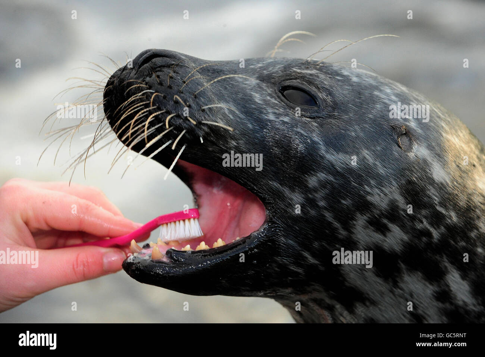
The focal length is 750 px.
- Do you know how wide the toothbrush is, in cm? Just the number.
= 1.3
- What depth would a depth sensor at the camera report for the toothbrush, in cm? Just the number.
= 44.5
